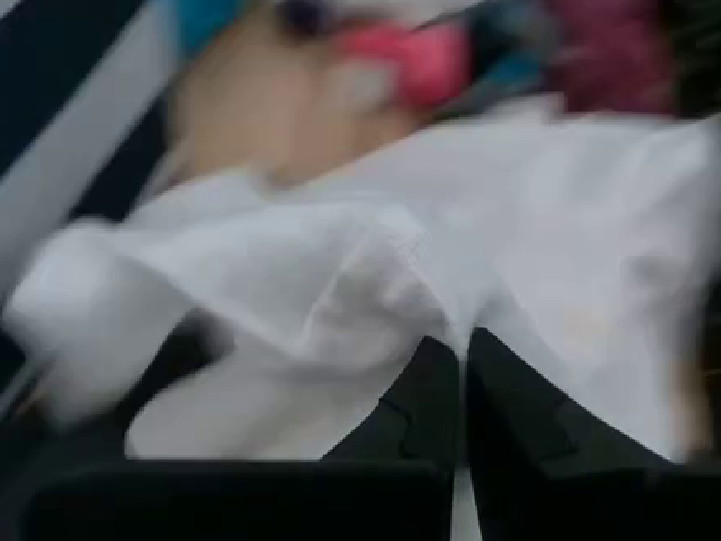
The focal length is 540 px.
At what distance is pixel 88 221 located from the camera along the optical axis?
342 millimetres

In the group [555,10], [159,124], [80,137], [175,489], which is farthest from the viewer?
[555,10]

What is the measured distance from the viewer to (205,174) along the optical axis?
0.454m

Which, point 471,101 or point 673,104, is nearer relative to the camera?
point 471,101

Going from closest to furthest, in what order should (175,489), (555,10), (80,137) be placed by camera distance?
(175,489), (80,137), (555,10)

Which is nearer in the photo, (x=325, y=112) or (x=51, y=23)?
(x=51, y=23)

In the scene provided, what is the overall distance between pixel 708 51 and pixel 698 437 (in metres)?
0.504

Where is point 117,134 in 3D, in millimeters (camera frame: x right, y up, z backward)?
(-145, 82, -333)

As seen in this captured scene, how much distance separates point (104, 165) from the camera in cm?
33.3

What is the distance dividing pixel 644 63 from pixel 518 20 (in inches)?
6.06

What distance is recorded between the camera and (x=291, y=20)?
51.6 cm

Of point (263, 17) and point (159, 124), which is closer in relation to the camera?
point (159, 124)

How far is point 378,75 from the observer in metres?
0.498

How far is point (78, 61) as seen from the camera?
0.885ft

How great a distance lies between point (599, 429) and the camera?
2.49 inches

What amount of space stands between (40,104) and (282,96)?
26.6 centimetres

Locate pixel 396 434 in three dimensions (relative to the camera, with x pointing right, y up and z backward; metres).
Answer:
(0.004, -0.020, -0.065)

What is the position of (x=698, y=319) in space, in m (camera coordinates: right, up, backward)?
(0.286, -0.041, -0.425)

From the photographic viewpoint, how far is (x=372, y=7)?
52.0cm

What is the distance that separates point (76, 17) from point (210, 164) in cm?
20.7

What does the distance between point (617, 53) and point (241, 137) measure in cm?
37.2

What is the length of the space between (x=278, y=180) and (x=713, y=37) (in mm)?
566

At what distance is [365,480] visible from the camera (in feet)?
0.116
